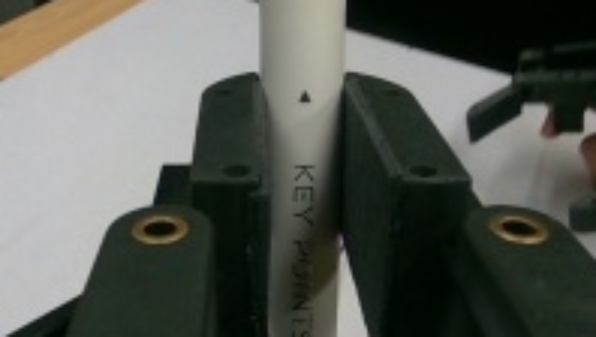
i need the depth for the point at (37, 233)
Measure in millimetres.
381 millimetres
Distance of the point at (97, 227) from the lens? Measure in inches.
15.4 inches
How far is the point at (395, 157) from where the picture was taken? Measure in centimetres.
8.6 centimetres
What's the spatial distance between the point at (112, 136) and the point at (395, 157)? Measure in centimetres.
40.6 centimetres
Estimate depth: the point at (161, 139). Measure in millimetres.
467 millimetres
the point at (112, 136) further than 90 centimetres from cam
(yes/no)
No
